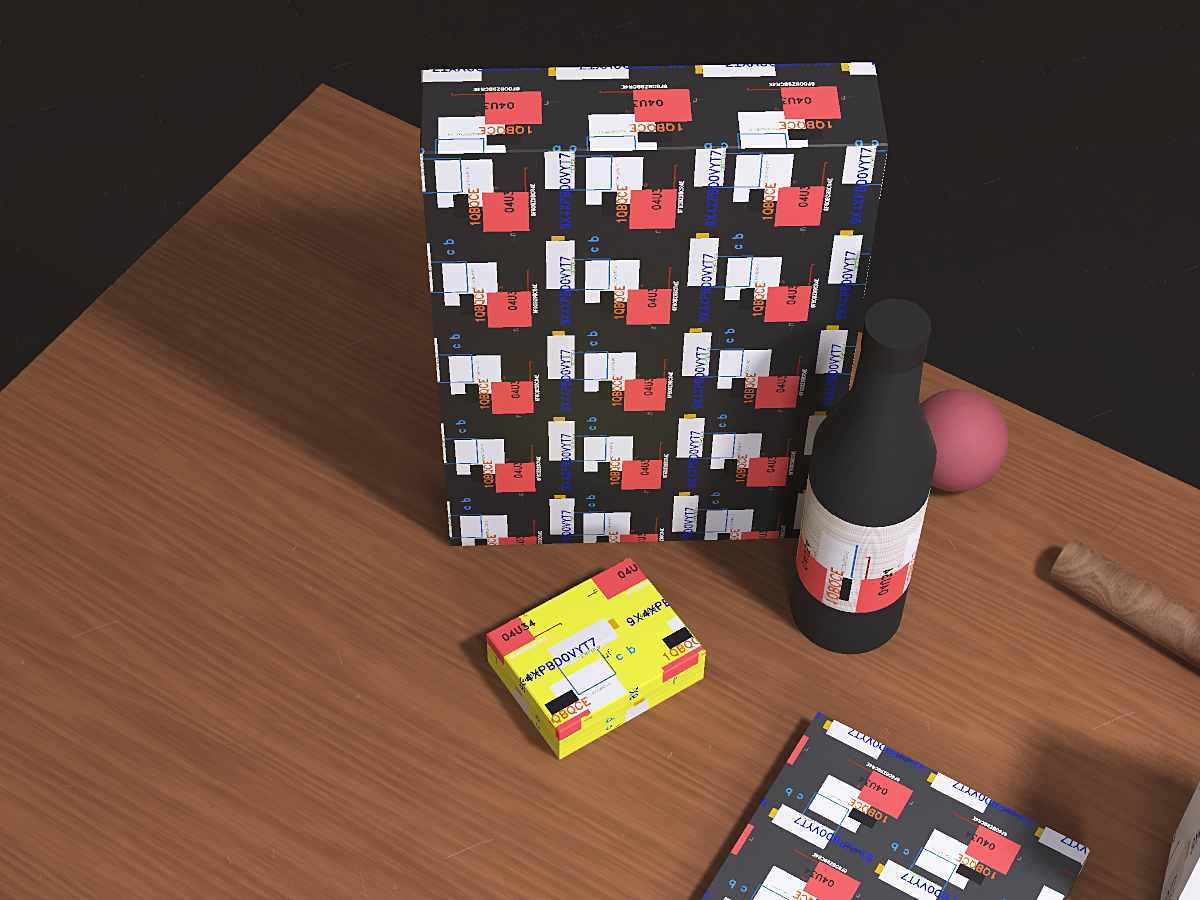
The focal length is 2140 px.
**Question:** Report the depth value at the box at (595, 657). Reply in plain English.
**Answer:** The camera is separated from the box at (595, 657) by 109.3 centimeters.

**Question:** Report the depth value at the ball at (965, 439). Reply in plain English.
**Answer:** The camera is separated from the ball at (965, 439) by 115.3 centimeters.

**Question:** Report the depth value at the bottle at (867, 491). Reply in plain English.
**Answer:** The camera is separated from the bottle at (867, 491) by 101.8 centimeters.

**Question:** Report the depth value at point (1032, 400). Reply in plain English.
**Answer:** The camera is separated from point (1032, 400) by 210.5 centimeters.

